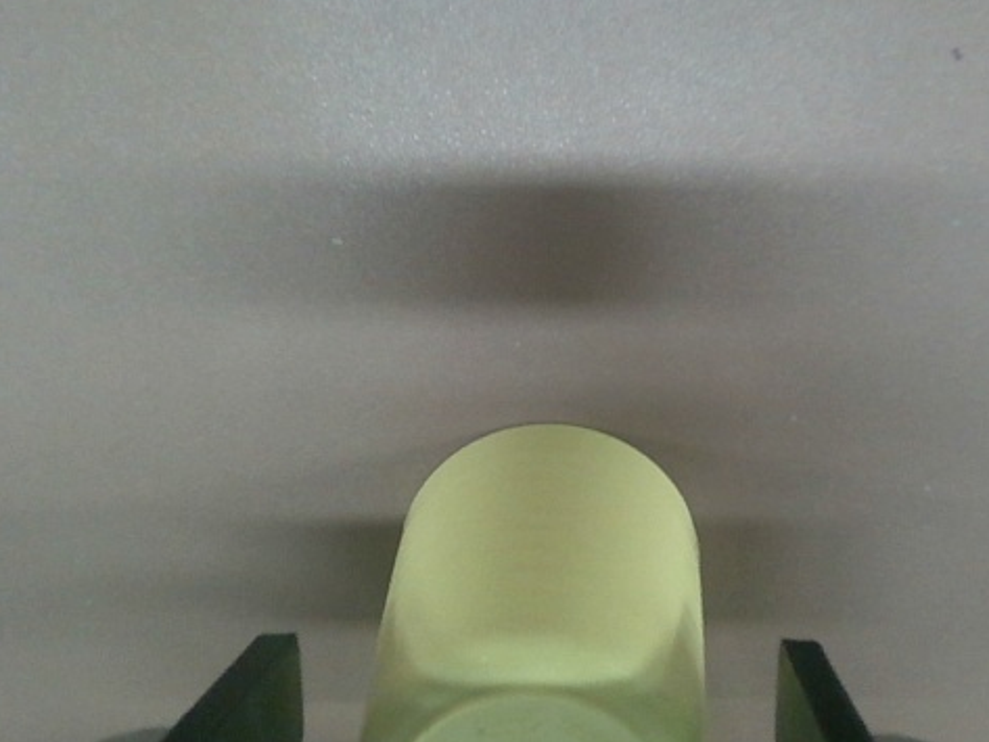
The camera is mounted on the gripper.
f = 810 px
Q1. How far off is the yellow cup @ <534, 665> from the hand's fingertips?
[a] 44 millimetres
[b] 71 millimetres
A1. a

